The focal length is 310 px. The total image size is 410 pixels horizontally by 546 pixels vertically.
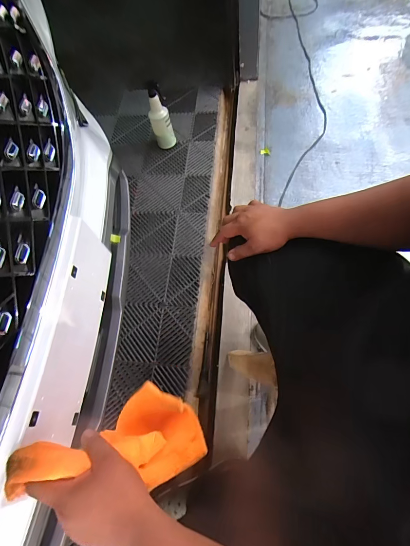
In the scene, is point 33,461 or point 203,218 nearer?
point 33,461

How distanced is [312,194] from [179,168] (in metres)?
0.590

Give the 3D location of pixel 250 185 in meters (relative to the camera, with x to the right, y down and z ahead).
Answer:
(0.193, -0.370, 1.296)

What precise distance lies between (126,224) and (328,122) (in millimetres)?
1328

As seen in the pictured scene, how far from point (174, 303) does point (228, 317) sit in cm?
19.5

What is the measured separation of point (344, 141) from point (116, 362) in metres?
1.419

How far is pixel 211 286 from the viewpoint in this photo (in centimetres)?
113.5

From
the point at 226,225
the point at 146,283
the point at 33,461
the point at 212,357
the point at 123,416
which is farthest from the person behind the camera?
the point at 146,283

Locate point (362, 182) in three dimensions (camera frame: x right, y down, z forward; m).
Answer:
(0.689, -0.398, 1.341)

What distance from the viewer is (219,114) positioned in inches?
61.97

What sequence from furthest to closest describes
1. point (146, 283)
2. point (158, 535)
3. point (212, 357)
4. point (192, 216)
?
point (192, 216) → point (146, 283) → point (212, 357) → point (158, 535)

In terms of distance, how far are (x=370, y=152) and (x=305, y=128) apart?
35.9cm

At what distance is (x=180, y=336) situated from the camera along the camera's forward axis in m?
1.020

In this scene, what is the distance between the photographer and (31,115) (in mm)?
452

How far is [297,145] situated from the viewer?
1502mm

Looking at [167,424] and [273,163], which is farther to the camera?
[273,163]

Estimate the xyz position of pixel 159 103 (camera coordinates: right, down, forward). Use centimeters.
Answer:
(-18.2, -67.6, 122.3)

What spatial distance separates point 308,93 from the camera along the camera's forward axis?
5.774ft

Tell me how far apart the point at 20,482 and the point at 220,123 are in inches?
63.03

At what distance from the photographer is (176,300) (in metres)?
1.079

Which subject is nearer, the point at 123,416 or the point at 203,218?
the point at 123,416

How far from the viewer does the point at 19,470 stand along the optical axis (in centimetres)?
34.6

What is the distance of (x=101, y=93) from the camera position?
4.704 ft
